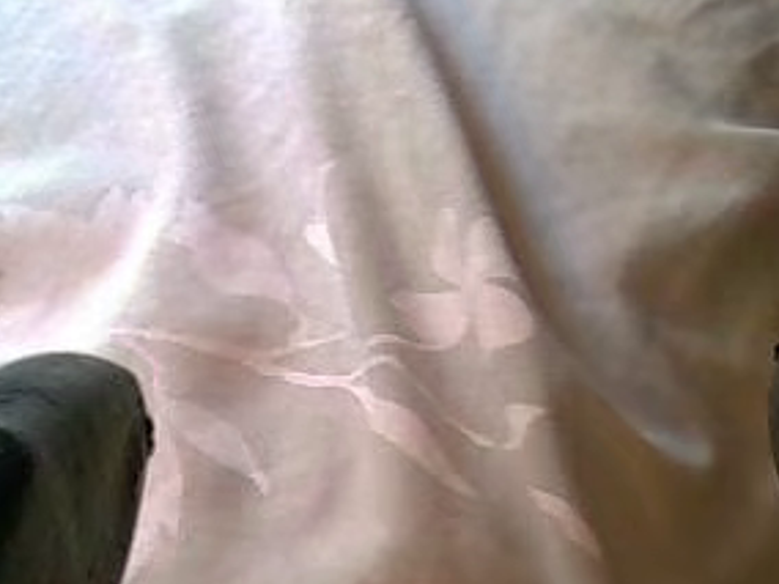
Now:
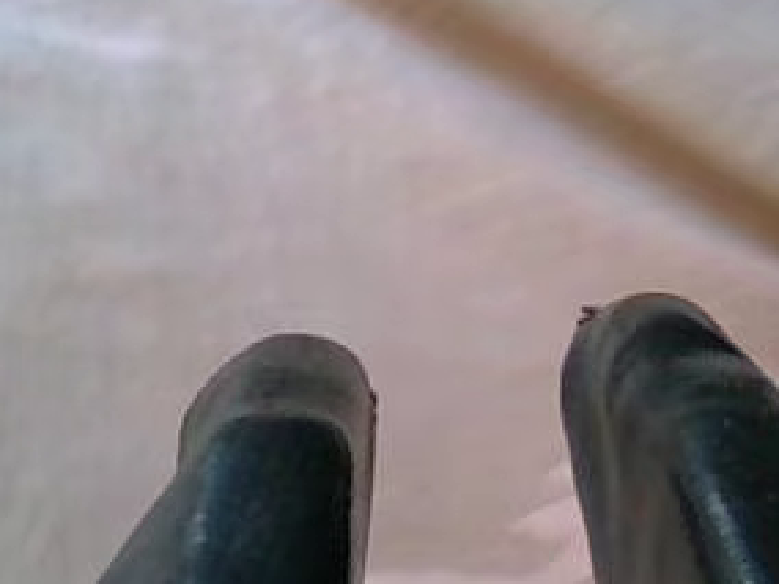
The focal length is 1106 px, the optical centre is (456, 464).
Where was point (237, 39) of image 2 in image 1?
out of view
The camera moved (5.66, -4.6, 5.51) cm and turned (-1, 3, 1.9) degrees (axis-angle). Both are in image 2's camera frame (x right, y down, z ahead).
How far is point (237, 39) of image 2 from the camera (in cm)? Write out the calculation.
Same point in image 1: out of view, so can't triangulate
Estimated depth: about 22.6 cm
